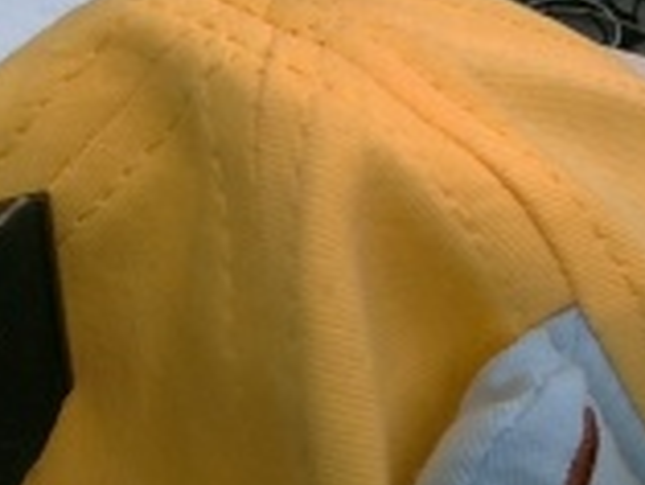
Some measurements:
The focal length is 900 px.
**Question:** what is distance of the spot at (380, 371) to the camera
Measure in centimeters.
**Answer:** Roughly 8 cm

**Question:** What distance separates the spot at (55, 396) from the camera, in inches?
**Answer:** Roughly 3 in

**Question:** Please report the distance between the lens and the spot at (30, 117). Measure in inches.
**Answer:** Roughly 3 in

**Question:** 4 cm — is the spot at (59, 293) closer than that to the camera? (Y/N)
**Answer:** N

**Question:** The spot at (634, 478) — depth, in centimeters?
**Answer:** Roughly 9 cm

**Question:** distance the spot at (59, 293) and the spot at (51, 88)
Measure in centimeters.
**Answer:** Roughly 2 cm

